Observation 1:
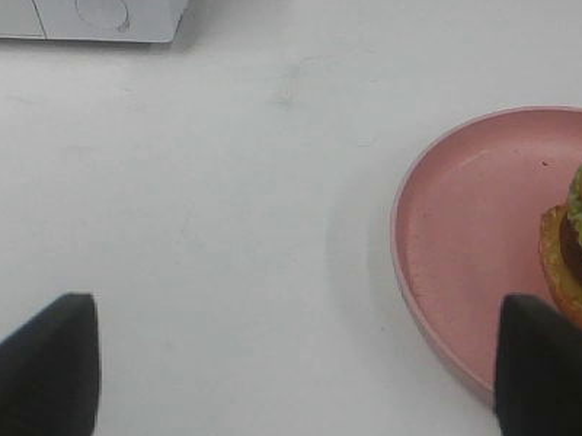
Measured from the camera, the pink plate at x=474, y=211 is 43.6 cm away.
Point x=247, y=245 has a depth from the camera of 42.9 cm.
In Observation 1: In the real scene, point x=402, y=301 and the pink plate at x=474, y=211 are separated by 7.6 cm, point to point.
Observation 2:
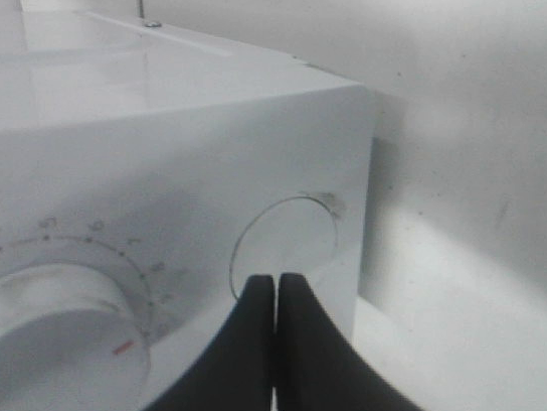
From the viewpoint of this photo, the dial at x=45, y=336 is 9.7 cm away.
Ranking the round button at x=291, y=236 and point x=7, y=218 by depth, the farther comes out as the round button at x=291, y=236.
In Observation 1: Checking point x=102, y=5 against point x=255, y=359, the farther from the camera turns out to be point x=102, y=5.
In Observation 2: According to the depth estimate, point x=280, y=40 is 20.3 cm from the camera.
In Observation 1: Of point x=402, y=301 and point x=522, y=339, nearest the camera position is point x=522, y=339.
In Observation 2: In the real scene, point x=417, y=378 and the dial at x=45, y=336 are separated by 12.6 cm, point to point.
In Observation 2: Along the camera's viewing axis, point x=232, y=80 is 14.3 cm out.
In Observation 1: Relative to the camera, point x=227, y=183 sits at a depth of 45.8 cm.
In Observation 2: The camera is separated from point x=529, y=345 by 13.5 cm.
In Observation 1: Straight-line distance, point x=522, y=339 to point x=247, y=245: 32.3 cm.
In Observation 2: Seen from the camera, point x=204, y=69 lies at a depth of 15.9 cm.
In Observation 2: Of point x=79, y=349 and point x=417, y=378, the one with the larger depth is point x=417, y=378.
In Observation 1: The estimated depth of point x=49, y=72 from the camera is 52.4 cm.
